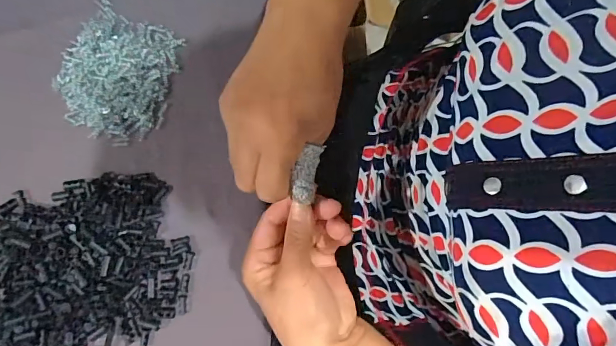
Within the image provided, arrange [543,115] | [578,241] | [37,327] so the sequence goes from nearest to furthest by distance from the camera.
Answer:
[578,241] < [543,115] < [37,327]

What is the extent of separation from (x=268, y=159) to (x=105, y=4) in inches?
11.15

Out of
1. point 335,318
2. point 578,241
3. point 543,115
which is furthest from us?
point 335,318

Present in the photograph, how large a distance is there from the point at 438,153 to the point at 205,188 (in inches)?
8.43

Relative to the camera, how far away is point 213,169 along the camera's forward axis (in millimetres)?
386

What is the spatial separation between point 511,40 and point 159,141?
30.6cm

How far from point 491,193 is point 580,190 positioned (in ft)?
0.151

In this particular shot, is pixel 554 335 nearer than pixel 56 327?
Yes

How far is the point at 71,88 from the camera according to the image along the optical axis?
0.384 m

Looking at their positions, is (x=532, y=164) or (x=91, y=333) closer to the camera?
(x=532, y=164)

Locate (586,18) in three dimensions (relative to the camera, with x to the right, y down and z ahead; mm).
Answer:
(143, -79, 206)

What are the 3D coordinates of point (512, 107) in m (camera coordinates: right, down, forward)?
(0.121, -0.039, 0.238)

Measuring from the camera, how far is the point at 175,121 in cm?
38.7

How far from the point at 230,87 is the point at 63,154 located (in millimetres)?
230

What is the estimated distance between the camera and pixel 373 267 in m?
0.430

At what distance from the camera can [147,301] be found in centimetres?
36.7

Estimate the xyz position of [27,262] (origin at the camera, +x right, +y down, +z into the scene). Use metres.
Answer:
(-0.251, 0.080, 0.358)

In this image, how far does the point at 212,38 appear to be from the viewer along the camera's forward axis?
1.302 feet

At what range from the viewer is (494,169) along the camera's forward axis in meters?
0.241

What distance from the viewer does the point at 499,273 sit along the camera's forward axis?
0.230 m

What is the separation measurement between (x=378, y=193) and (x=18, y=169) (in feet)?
1.204

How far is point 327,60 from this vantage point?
25.4 cm
